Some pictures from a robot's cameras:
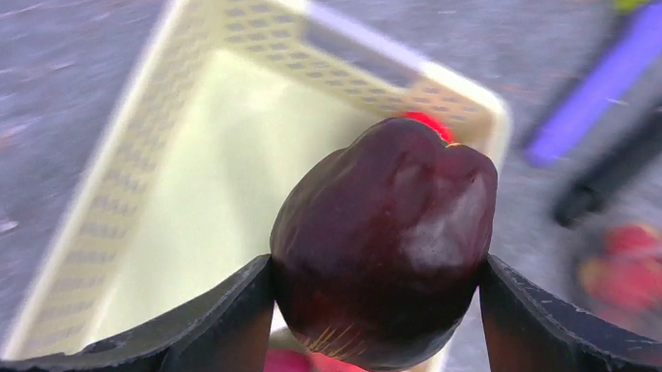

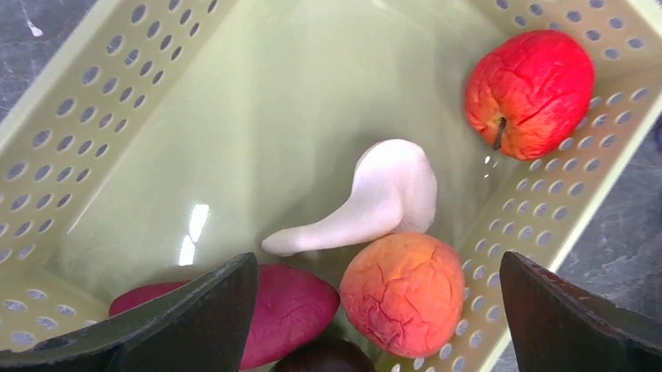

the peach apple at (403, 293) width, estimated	6.1 centimetres.
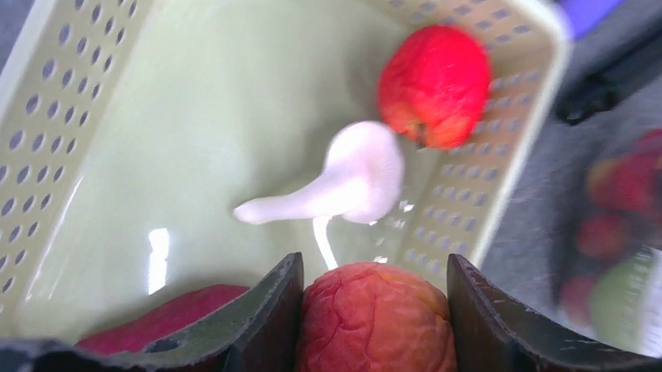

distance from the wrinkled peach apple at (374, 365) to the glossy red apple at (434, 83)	16.0 centimetres.
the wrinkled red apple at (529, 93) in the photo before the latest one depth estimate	20.1 centimetres.
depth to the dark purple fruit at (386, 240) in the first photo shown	11.3 centimetres.
